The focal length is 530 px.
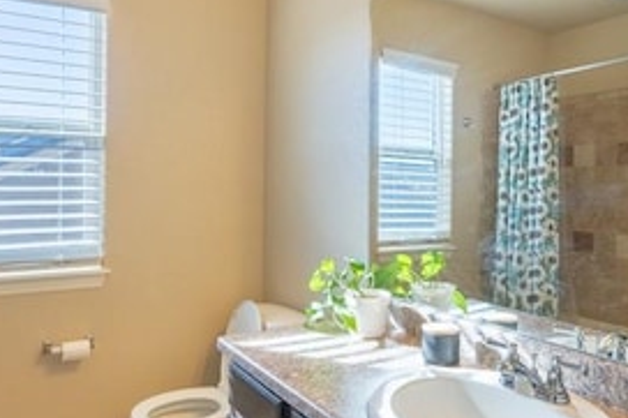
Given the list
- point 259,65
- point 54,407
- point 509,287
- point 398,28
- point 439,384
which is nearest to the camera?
point 439,384

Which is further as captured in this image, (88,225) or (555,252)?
(88,225)

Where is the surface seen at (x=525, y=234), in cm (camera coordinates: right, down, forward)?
(60, 7, 149)

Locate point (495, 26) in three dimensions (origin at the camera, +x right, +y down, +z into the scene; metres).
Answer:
(0.53, -0.54, 1.52)

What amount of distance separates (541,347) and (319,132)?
4.07ft

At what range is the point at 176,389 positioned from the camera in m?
2.48

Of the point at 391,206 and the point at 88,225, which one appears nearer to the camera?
the point at 391,206

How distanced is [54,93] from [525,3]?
5.91ft

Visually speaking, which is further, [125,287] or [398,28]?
[125,287]

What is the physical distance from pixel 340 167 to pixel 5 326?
57.6 inches

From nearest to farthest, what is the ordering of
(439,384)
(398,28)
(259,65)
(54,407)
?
(439,384)
(398,28)
(54,407)
(259,65)

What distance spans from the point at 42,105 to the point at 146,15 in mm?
596

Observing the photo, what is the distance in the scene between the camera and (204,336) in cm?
254

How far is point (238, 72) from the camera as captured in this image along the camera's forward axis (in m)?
2.55

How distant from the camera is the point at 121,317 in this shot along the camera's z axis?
2.32m

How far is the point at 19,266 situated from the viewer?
6.96ft

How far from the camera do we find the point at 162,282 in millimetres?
2422

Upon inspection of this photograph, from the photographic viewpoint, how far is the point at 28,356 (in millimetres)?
2147

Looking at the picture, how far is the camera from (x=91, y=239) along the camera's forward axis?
7.39 ft

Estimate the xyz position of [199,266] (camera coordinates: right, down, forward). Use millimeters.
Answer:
(-543, 265, 2509)

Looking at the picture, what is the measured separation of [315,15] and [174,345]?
162cm

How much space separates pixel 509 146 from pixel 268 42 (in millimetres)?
1498

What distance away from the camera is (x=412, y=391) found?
121 centimetres
